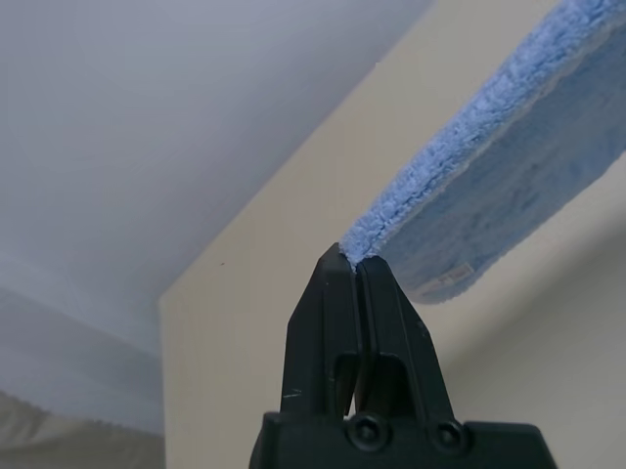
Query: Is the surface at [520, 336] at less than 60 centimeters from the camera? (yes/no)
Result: yes
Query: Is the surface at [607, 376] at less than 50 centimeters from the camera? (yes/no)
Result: yes
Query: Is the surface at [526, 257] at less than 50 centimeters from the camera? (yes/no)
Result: yes
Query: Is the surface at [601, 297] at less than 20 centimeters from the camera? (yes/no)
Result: no
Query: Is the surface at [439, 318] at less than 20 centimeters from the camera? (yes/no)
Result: no
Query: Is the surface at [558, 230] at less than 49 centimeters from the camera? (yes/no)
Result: yes
